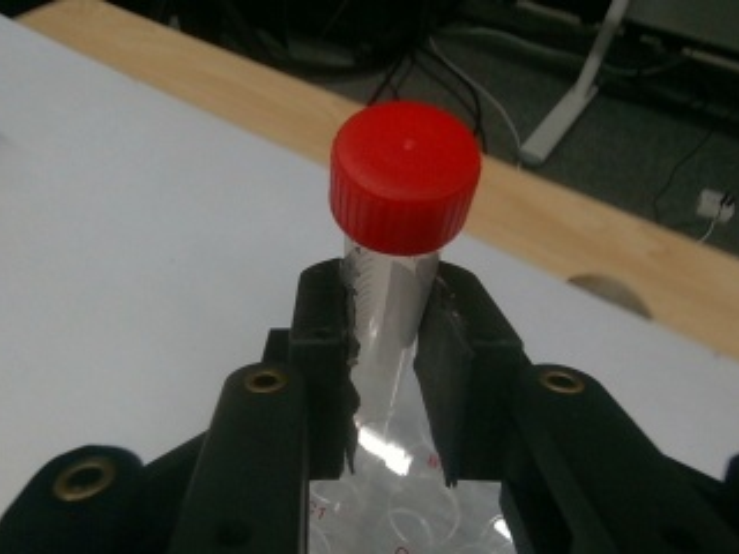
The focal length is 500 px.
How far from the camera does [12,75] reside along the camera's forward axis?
35.2 cm

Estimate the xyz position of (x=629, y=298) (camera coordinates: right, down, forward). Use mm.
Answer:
(144, 12, 290)

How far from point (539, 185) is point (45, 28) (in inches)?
17.78

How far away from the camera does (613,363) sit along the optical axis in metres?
0.240

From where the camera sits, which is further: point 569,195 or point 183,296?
point 569,195

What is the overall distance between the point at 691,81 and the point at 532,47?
49.6 cm

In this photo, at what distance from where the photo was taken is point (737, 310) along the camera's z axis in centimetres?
29.1

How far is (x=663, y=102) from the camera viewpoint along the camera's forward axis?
5.091ft

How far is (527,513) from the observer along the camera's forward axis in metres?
0.072

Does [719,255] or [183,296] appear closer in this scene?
[183,296]

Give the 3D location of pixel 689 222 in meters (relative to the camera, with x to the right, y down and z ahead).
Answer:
(0.746, -0.128, 1.226)

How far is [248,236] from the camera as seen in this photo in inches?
10.69

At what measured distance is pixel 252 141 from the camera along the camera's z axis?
32.3cm

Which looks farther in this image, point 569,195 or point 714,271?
point 569,195

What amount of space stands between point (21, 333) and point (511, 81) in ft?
5.295

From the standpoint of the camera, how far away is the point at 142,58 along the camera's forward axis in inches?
16.29

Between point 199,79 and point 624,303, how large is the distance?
13.74 inches
